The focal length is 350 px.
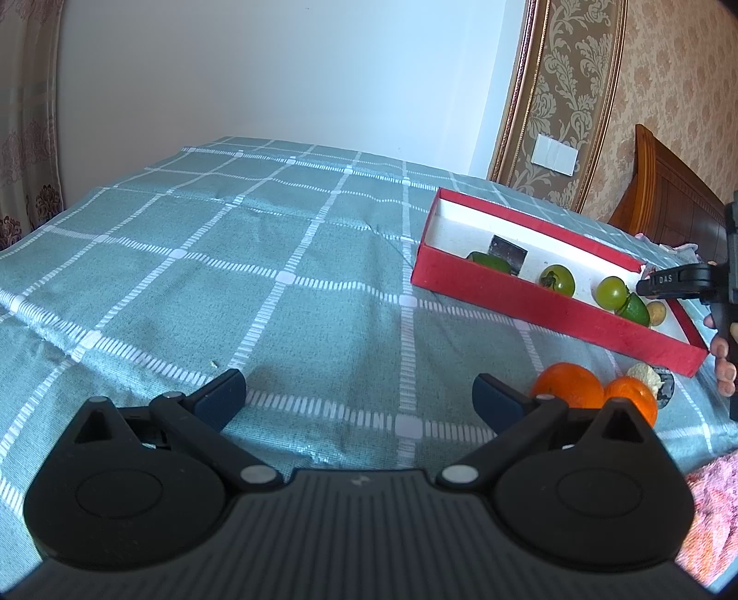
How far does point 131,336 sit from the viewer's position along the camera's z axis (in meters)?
0.158

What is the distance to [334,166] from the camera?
0.498 metres

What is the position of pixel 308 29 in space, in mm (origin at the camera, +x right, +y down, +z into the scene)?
(-123, -623, 634)

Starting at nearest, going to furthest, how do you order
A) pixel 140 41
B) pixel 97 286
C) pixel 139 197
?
pixel 97 286
pixel 139 197
pixel 140 41

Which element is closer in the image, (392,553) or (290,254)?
(392,553)

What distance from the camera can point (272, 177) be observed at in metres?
0.416

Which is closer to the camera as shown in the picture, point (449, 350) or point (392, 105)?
point (449, 350)

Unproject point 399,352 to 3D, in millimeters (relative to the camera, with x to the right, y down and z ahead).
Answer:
(22, 34, 191)

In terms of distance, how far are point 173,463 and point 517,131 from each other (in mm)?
942

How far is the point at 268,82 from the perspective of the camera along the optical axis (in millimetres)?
696

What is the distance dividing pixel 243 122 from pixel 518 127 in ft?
2.287

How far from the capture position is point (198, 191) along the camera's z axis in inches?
13.26

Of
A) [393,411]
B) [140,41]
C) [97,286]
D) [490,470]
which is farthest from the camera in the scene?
[140,41]

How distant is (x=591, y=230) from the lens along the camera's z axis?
0.548m

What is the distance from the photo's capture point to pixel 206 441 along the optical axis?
0.069 meters

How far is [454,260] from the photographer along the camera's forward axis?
0.751ft

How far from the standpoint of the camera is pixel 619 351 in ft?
0.731

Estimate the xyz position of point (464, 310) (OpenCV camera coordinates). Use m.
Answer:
(0.075, 0.013, 0.238)

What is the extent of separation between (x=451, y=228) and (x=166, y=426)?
346 millimetres

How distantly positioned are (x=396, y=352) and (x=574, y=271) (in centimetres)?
27.5

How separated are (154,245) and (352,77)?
2.295 ft

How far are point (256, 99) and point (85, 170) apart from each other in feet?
1.741

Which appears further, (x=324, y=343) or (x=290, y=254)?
(x=290, y=254)
